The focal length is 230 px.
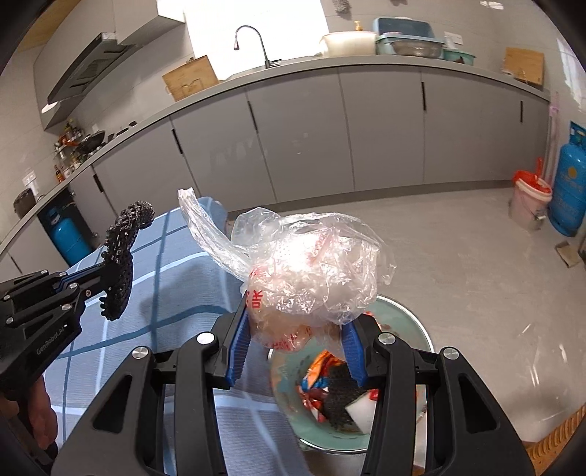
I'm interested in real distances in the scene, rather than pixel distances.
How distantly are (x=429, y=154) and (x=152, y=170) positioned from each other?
1.571m

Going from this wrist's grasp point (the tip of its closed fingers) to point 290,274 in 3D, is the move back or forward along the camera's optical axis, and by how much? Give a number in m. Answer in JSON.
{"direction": "back", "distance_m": 0.040}

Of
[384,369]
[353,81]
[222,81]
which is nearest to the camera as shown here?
[384,369]

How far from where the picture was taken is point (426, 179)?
1.080 m

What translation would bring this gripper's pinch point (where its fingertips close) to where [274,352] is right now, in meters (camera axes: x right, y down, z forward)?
(-0.027, 0.112, 0.145)

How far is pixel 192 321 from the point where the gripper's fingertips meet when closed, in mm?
146

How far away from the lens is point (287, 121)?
954 mm

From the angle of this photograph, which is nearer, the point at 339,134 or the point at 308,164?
the point at 339,134

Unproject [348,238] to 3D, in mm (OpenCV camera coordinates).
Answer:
(22, -1, 86)

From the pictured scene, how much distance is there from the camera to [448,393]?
0.043 m

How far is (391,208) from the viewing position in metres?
1.122

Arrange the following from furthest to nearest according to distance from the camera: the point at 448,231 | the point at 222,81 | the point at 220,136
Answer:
the point at 222,81
the point at 220,136
the point at 448,231

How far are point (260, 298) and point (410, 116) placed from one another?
1.159m

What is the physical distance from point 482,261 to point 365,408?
86.9 cm

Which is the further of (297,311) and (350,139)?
(350,139)

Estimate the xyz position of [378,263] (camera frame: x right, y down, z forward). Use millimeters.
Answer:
(35, 9, 87)

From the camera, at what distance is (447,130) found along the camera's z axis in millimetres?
880

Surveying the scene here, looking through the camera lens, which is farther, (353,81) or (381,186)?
(381,186)

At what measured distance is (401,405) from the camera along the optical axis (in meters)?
0.043

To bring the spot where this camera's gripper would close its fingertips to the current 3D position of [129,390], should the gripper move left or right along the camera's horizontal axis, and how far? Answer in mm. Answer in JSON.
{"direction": "left", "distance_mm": 55}

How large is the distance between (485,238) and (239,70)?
71.43 inches

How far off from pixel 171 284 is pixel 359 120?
3.346 feet

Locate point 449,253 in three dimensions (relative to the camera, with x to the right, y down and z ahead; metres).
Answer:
(0.675, 0.056, 0.807)

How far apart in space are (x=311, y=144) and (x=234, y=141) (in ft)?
1.246

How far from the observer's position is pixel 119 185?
1.175 metres

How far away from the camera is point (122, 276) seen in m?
0.151

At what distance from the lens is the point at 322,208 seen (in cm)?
124.2
